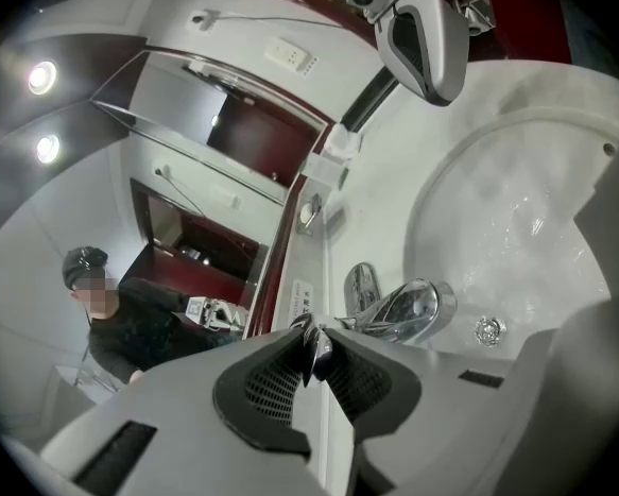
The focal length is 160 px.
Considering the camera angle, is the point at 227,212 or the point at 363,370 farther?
the point at 227,212

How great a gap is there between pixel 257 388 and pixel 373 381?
5.2 centimetres

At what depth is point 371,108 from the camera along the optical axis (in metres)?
0.486

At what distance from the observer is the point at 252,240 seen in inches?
41.31

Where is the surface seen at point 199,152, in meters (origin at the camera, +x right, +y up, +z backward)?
(-0.547, 0.473, -0.633)

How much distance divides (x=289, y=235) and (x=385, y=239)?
20.2 cm

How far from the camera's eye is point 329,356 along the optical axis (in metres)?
0.086

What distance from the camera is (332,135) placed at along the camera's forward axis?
0.502 meters

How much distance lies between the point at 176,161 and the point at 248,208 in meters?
0.495

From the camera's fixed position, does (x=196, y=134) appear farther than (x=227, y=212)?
Yes

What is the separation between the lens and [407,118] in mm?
308

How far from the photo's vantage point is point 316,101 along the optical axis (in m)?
0.501

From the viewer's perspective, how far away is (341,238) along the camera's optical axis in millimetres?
360

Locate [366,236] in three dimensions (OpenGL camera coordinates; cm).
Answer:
(10.5, 2.2, -28.3)

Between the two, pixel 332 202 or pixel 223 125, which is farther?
pixel 223 125

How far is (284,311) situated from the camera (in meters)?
0.240

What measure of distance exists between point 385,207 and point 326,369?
26.8 centimetres

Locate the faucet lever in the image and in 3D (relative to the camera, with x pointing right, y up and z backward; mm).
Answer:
(316, 353), at (4, -64, -86)
